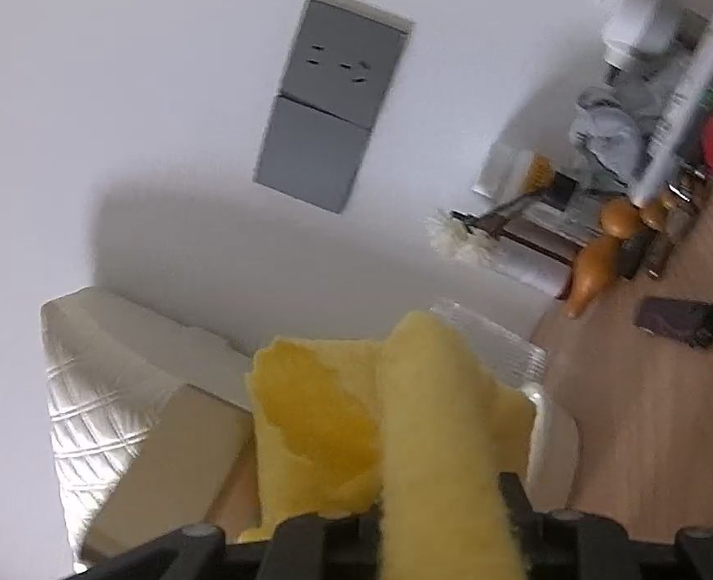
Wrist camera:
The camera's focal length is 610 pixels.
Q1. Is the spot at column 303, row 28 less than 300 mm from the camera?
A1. nope

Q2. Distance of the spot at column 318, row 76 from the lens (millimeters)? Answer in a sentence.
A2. The z-distance from the camera to the spot at column 318, row 76 is 502 mm.

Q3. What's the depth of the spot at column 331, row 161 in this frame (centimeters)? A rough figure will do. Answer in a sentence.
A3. The depth of the spot at column 331, row 161 is 54 cm.

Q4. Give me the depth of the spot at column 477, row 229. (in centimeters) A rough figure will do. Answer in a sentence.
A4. The spot at column 477, row 229 has a depth from the camera of 47 cm.

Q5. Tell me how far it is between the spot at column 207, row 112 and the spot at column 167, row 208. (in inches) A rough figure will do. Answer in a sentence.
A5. The distance separating the spot at column 207, row 112 and the spot at column 167, row 208 is roughly 5 in.

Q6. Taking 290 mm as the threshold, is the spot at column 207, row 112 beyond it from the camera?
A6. yep

